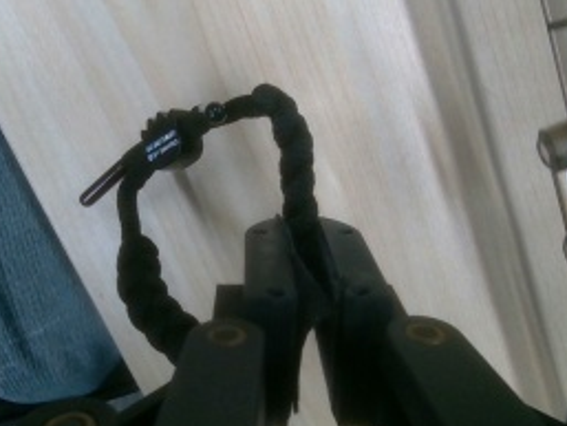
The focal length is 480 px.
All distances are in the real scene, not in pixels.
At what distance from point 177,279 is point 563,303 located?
0.423 ft

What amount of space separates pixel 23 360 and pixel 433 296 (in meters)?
0.177

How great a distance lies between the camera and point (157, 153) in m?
0.118

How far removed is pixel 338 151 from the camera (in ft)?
0.494

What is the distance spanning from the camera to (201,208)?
0.513ft

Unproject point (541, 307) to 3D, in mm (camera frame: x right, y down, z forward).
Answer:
(85, 32, 163)

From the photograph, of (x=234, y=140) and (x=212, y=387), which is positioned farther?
(x=234, y=140)

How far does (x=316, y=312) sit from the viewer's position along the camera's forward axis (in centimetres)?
8.6

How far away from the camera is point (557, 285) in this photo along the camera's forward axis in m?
0.160

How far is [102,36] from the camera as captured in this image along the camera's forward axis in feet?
0.469

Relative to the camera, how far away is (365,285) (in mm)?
80

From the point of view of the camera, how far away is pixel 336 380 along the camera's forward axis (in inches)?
3.11

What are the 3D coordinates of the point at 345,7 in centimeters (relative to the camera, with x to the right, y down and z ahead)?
(1.7, -5.9, 14.0)

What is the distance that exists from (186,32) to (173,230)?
2.46 inches

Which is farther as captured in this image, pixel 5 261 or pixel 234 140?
pixel 5 261

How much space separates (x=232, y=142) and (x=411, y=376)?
0.339 feet

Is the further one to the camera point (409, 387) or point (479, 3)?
point (479, 3)

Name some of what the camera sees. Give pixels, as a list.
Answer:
- black braided cord bracelet (144, 270)
